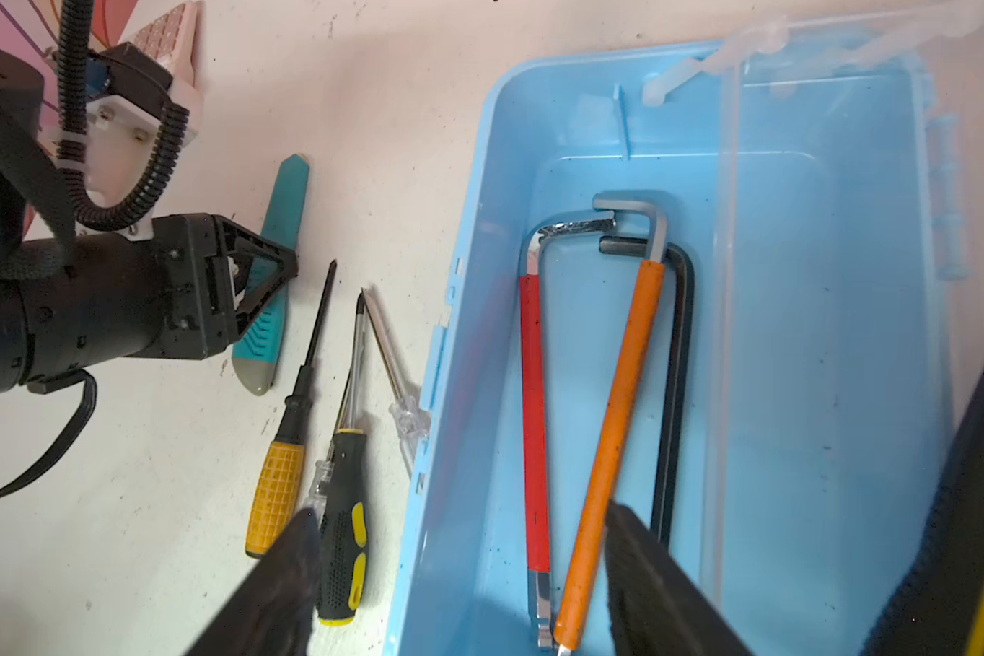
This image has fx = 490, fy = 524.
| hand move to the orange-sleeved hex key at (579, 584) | Right by 5 centimetres, down by 12 centimetres, forward by 6 centimetres |
